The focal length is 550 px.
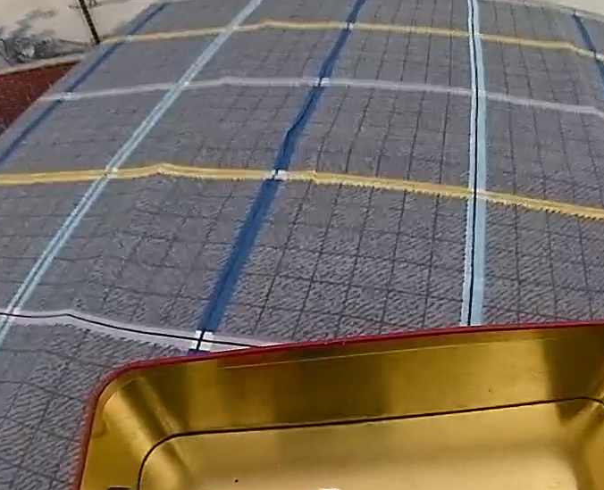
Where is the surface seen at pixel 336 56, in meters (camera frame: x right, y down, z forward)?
(0.028, -0.141, 0.393)

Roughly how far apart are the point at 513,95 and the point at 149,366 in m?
0.297

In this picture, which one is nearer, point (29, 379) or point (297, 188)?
point (29, 379)

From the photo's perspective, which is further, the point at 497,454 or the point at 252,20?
the point at 252,20

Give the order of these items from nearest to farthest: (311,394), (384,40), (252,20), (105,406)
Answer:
(105,406) → (311,394) → (384,40) → (252,20)

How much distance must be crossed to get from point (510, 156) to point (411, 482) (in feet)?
0.636

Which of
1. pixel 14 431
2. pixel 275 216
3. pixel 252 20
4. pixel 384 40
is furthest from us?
pixel 252 20

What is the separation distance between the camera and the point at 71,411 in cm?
19.4

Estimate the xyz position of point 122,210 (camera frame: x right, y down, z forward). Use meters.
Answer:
(-0.094, -0.021, 0.282)

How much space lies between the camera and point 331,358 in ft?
0.490

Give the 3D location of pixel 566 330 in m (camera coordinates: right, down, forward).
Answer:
(0.077, 0.021, 0.145)

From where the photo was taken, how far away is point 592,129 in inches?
12.11

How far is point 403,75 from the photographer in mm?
363

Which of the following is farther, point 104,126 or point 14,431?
point 104,126

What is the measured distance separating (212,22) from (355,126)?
24.0cm

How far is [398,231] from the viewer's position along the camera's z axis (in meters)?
0.250

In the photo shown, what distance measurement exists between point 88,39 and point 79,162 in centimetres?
110.2

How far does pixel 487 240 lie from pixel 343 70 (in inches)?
7.32

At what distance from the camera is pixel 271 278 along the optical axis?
0.236m

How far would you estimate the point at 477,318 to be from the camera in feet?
0.691

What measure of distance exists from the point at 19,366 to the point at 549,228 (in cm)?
25.2

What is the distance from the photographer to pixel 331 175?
0.284 meters

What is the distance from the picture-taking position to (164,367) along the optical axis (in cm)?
14.7
